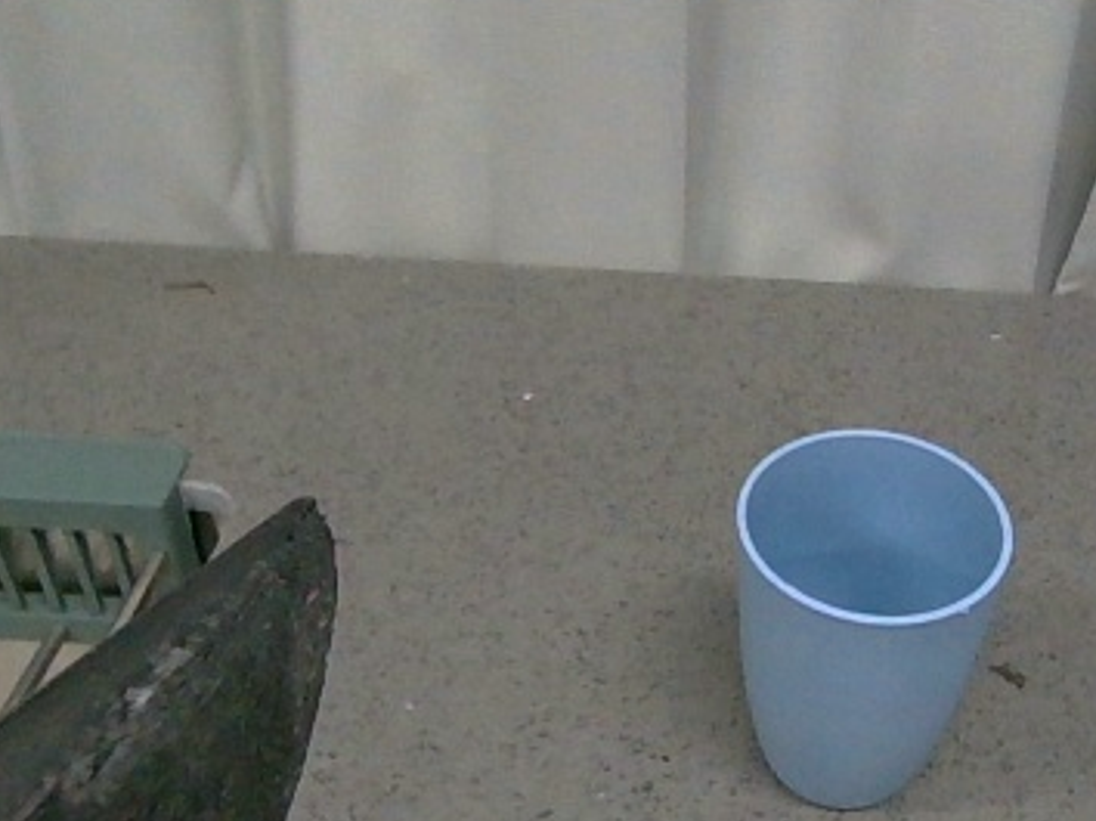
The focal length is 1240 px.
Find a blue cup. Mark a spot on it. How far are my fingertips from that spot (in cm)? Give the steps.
Where the fingertips would meet: at (834, 579), depth ≈ 10.2 cm
Blue cup: at (874, 534), depth ≈ 40.2 cm
Ahead = object depth − fingertip depth = 40.2 − 10.2 = 30.0 cm
Right of the fingertips ≈ 3.9 cm
Down from the fingertips ≈ 4.9 cm
Straight-line distance = √(ahead² + right² + down²) = √(30.0² + 3.9² + 4.9²) = 30.6 cm
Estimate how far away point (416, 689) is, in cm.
42.4
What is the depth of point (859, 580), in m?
0.411
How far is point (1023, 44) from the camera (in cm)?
59.6
